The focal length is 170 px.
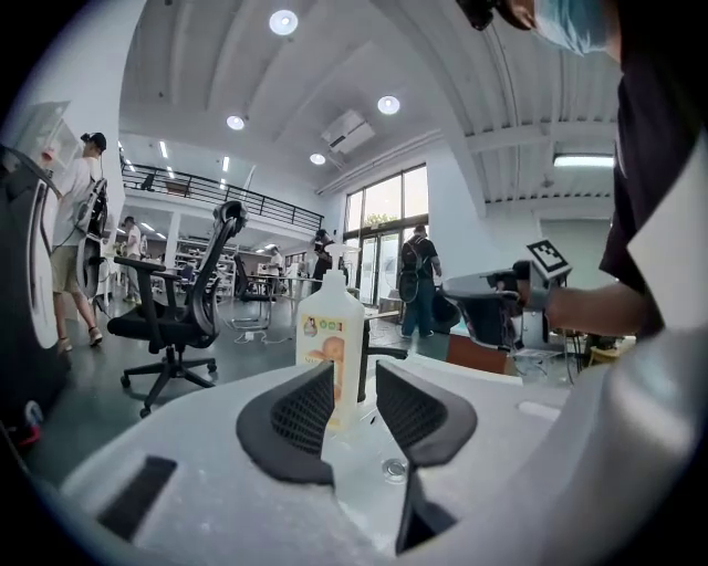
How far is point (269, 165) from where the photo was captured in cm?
506.3

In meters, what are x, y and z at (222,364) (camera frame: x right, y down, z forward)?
(-1.057, 0.687, 1.056)

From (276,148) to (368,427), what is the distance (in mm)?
7340

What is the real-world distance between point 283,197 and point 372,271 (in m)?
4.420

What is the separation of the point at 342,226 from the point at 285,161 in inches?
132.10

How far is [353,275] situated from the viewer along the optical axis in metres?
5.837

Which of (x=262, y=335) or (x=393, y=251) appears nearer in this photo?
(x=262, y=335)

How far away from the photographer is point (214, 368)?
92.7 cm

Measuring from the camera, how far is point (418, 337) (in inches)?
99.86

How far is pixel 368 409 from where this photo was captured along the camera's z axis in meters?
0.295

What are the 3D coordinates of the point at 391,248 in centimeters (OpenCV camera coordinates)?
(111.8, -94.5, 490.9)

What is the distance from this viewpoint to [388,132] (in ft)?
13.570

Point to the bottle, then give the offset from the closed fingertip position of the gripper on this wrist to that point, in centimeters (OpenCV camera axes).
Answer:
[330,326], offset (-4.2, 1.4, 12.0)

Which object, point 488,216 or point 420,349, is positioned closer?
point 420,349

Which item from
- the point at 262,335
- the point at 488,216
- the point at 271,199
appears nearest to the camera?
the point at 262,335

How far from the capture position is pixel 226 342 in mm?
1460

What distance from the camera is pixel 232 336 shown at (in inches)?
64.66

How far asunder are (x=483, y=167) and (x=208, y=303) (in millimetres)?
3577
